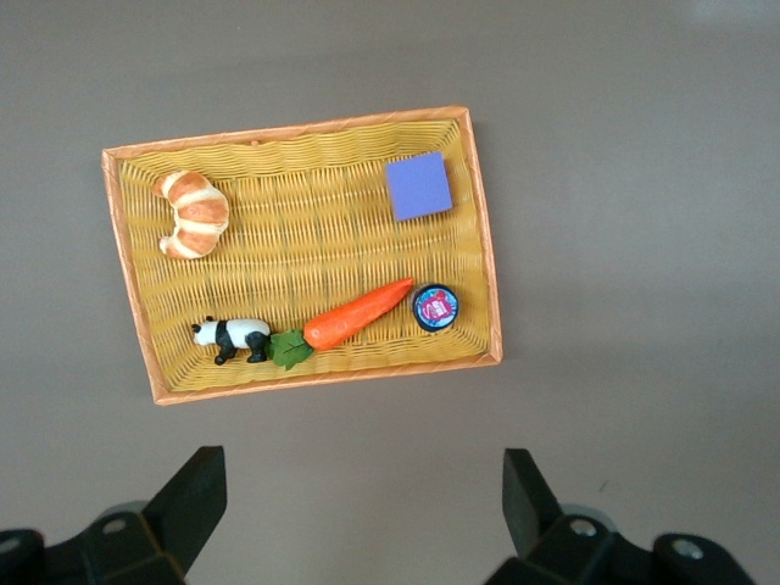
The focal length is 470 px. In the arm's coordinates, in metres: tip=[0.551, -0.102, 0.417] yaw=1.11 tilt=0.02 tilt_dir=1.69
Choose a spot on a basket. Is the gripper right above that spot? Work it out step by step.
Basket: pixel (312, 238)
Where the gripper would land: (379, 324)
Offset right in the image: about -0.077 m
Offset up in the image: about 0.106 m
Image right, in the arm's axes = (cos(yaw), sin(yaw)) = (cos(1.11), sin(1.11)) = (0.445, 0.896)
Image up, in the arm's axes = (-sin(yaw), cos(yaw)) = (-0.896, 0.445)
Move = offset right * image right + offset up * image up = -0.077 * (0.445, 0.896) + 0.106 * (-0.896, 0.445) = (-0.129, -0.022) m
New position = tip + move = (0.551, -0.102) + (-0.129, -0.022) = (0.422, -0.124) m
Distance to move = sqrt((-0.129)^2 + (-0.022)^2) = 0.131 m
Lined up (within 0.02 m)? 0.131 >= 0.02, so no
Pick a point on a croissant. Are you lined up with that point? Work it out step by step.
Croissant: pixel (201, 212)
Where the gripper would land: (379, 324)
Offset right in the image: about -0.190 m
Offset up in the image: about 0.133 m
Image right, in the arm's axes = (cos(yaw), sin(yaw)) = (cos(1.11), sin(1.11)) = (0.445, 0.896)
Image up, in the arm's axes = (-sin(yaw), cos(yaw)) = (-0.896, 0.445)
Move = offset right * image right + offset up * image up = -0.190 * (0.445, 0.896) + 0.133 * (-0.896, 0.445) = (-0.204, -0.111) m
New position = tip + move = (0.551, -0.102) + (-0.204, -0.111) = (0.347, -0.213) m
Distance to move = sqrt((-0.204)^2 + (-0.111)^2) = 0.232 m
Lined up (within 0.02 m)? 0.232 >= 0.02, so no
